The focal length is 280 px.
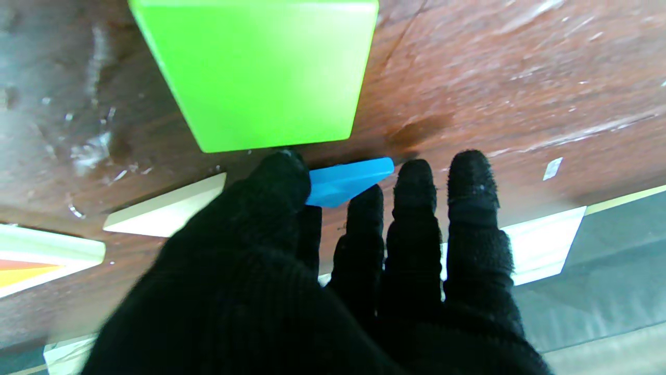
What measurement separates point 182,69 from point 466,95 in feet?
0.34

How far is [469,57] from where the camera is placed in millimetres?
99

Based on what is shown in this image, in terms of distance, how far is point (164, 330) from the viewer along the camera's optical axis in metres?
0.05

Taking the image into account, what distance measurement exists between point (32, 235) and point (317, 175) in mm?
141

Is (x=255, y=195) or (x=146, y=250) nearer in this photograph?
(x=255, y=195)

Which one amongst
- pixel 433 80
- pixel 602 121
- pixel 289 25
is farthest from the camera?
pixel 602 121

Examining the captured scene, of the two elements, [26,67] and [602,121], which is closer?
[26,67]

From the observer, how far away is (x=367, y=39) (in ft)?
0.24

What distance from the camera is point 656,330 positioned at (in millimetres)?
330

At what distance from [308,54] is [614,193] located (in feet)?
1.52

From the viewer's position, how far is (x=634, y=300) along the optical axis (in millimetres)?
348

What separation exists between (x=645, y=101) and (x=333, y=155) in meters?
0.18

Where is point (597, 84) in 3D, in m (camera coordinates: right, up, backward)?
(0.123, 0.046, -0.131)

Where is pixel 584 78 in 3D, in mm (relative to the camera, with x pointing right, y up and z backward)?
(111, 46, -125)

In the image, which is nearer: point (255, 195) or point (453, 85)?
point (255, 195)

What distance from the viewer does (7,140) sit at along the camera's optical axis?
87mm

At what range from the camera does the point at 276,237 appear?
72mm

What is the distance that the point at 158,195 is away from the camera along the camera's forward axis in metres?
0.13

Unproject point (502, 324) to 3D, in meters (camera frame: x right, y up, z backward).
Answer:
(0.052, -0.044, -0.088)

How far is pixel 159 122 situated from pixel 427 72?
0.09 metres

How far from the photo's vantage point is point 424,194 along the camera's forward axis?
133 millimetres

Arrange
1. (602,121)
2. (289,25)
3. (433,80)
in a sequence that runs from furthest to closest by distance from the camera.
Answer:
(602,121), (433,80), (289,25)
